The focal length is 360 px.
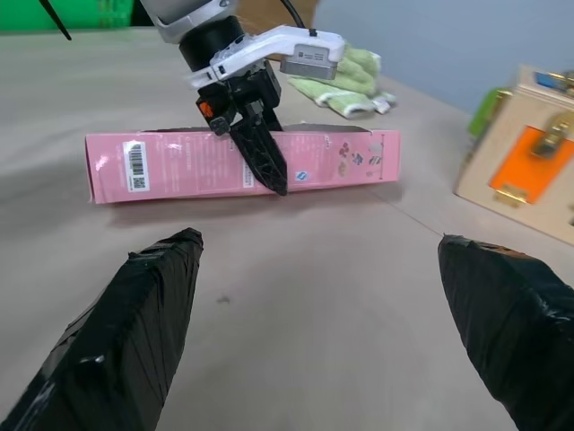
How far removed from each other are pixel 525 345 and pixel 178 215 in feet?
0.81

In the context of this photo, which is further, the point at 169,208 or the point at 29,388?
the point at 169,208

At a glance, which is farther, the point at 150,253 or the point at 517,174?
the point at 517,174

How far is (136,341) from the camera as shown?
60 millimetres

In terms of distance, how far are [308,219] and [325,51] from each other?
0.13m

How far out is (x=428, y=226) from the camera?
1.057 ft

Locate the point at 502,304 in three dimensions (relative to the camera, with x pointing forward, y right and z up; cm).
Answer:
(7.0, 4.4, -1.7)

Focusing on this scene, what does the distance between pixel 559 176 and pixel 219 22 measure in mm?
325

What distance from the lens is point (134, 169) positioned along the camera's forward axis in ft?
0.85

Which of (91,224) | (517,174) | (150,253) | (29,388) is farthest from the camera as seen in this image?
(517,174)

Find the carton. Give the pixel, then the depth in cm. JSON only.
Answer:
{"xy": [171, 165], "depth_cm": 26.8}

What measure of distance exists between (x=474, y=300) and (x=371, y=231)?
0.736ft

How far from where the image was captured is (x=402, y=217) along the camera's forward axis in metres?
0.33

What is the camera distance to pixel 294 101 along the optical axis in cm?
51.1

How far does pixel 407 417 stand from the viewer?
18.0 centimetres

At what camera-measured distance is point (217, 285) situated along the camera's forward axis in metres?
0.23

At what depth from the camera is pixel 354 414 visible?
0.587 ft

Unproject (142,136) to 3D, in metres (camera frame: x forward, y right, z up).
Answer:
(0.259, -0.104, 0.059)
